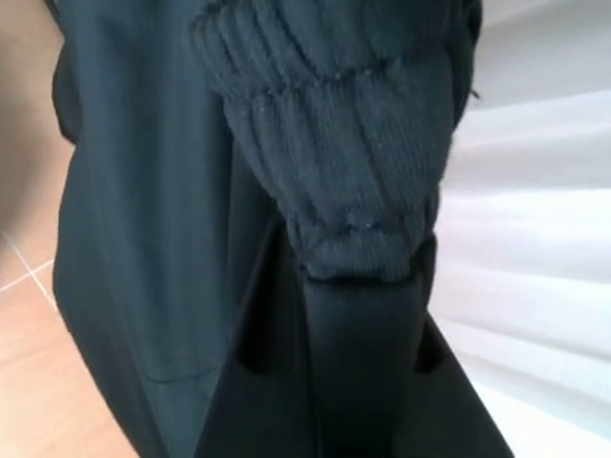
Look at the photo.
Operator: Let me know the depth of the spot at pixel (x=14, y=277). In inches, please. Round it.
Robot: 40 in
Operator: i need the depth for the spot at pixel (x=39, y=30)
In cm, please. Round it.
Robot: 100 cm
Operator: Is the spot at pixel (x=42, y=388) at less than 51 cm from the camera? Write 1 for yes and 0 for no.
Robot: 0
